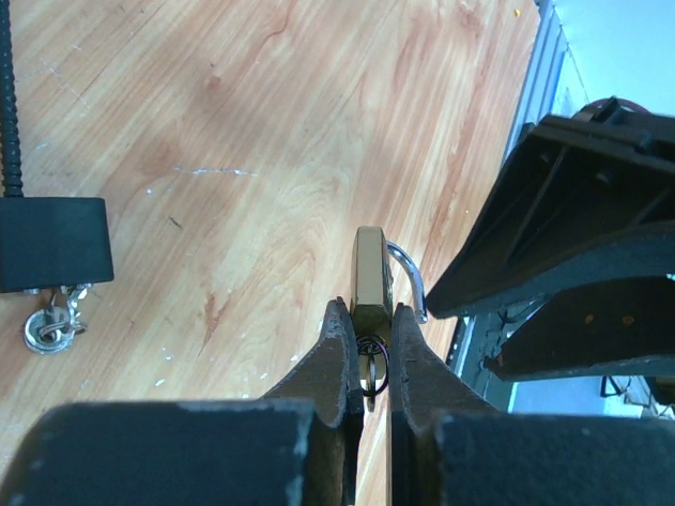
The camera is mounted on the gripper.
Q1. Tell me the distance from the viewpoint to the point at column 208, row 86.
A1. ~22.9 cm.

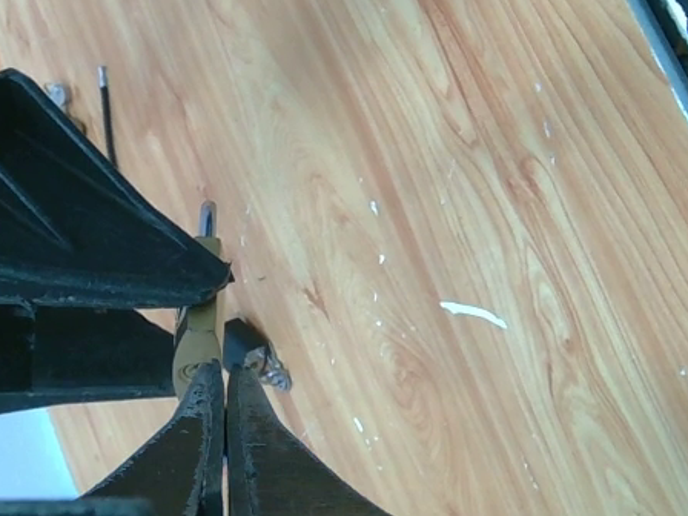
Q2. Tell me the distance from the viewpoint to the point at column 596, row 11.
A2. ~25.7 cm.

